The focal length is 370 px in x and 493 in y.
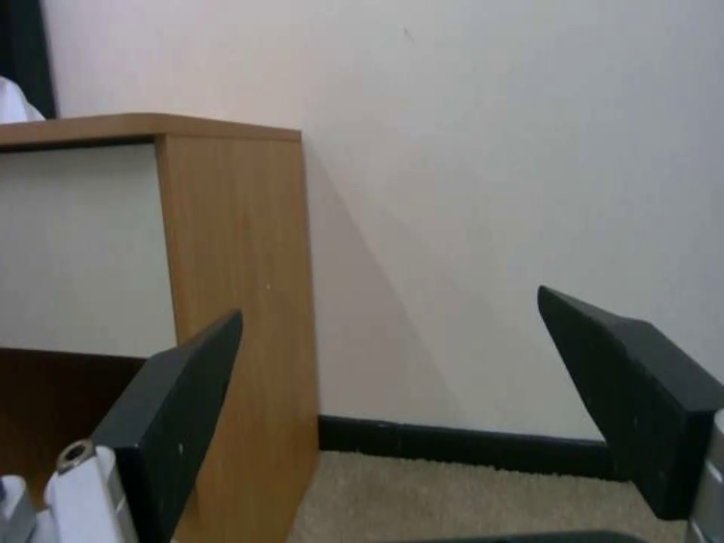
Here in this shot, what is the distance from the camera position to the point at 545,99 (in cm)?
50.2

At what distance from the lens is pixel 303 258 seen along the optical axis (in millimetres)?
615

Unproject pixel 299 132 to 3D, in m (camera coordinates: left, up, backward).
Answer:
(0.103, 0.173, -0.601)

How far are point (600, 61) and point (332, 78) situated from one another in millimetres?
372

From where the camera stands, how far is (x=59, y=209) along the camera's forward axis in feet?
1.084

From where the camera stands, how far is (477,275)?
0.579m

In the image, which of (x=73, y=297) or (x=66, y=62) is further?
(x=66, y=62)

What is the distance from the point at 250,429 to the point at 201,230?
0.210 m

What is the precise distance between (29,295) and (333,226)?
395 mm

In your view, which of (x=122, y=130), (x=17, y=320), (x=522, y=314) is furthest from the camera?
(x=522, y=314)

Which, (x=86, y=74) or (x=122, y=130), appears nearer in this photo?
(x=122, y=130)

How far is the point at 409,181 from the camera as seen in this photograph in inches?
22.68

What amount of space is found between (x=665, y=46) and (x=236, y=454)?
2.131ft

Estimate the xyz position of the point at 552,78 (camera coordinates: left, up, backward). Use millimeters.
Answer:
(-258, 198, -494)

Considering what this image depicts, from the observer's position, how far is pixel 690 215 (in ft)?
1.585

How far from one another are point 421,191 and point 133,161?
391mm

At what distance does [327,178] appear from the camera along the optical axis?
61.1 cm

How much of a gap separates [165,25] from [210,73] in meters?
0.101

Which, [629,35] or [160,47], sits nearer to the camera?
[629,35]

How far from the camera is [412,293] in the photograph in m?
0.615

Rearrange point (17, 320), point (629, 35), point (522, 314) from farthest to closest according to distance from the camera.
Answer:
1. point (522, 314)
2. point (629, 35)
3. point (17, 320)

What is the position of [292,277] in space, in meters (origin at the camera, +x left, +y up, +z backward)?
(0.109, -0.005, -0.576)

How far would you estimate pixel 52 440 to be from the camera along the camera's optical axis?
59.0cm
